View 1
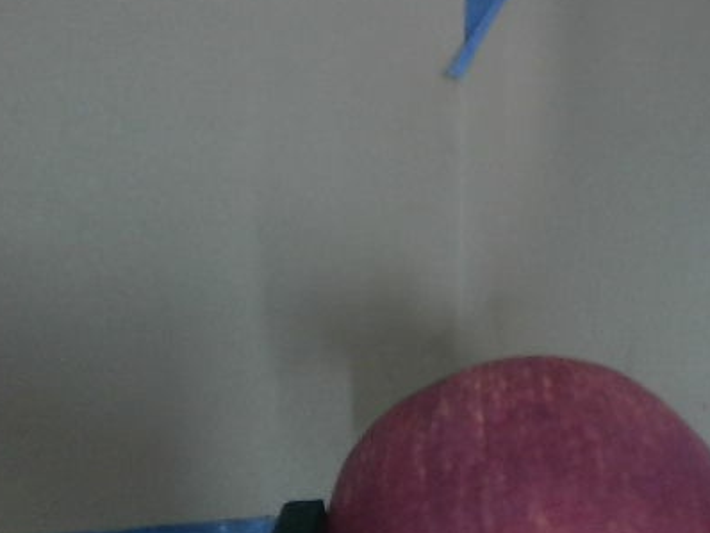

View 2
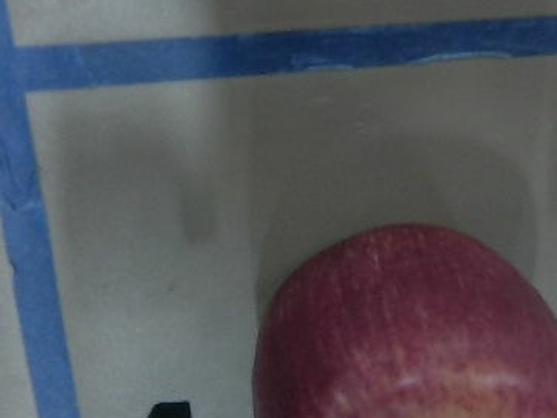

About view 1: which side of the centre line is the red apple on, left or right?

right

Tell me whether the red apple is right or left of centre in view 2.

right

